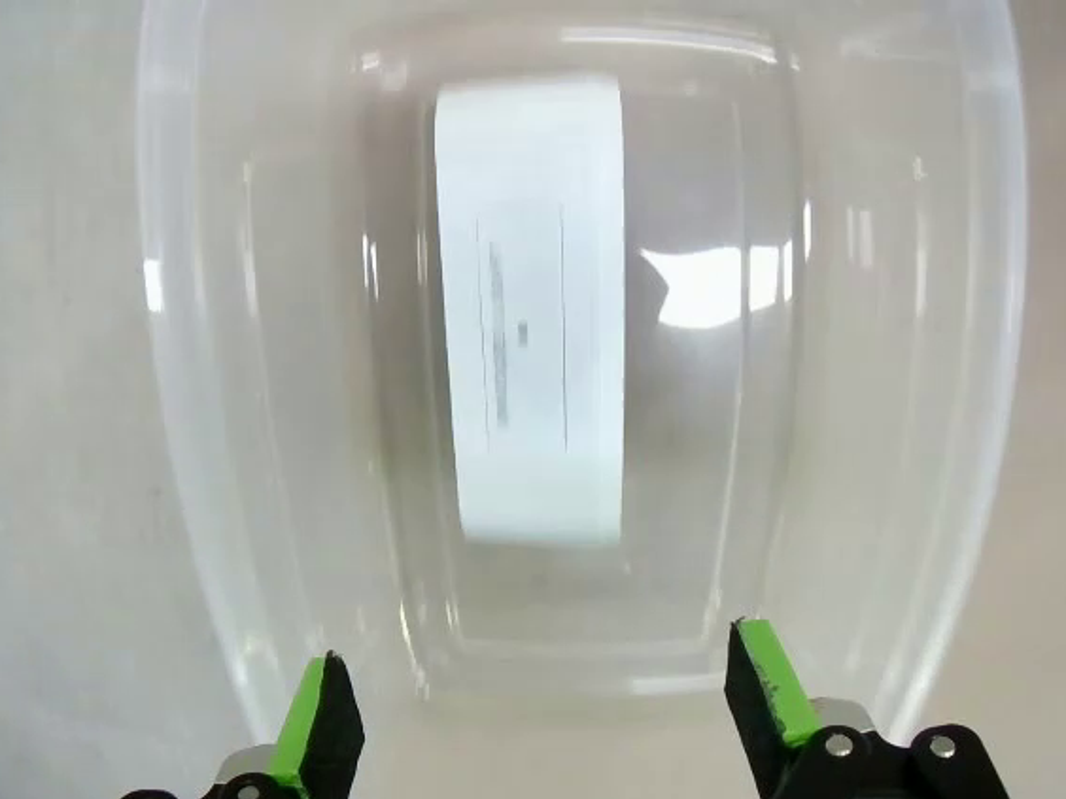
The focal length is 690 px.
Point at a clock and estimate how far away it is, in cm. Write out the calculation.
Position in the image: (530, 305)
Endpoints: (445, 311), (622, 311)
Span in the image = 622 - 445 = 177 px
Physical span ≈ 4.7 cm
Distance = focal length · physical span / span in the image = 690 · 4.7 / 177 = 18.3 cm
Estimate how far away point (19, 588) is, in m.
0.32
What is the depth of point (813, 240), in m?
0.23
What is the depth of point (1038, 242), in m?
0.21
